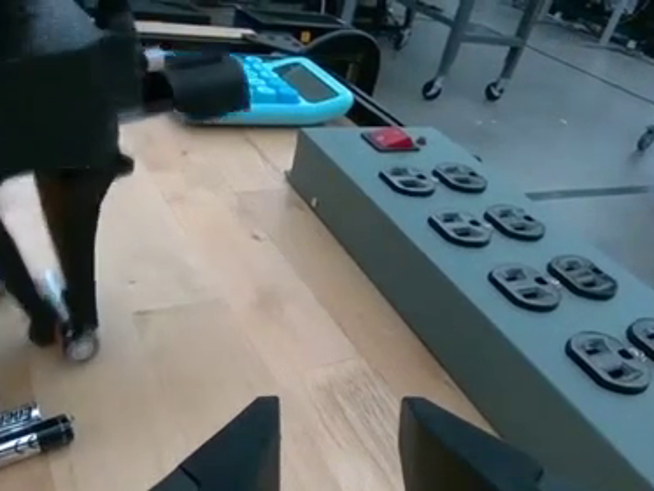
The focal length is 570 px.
Before grasping the grey power strip @ <567, 334>, does the gripper need to go left?
Options: Yes | No
Answer:
No
Teleop check — nudging the hand 6 cm forward, would it still be short of the grey power strip @ <567, 334>?
Options: No | Yes
Answer:
Yes
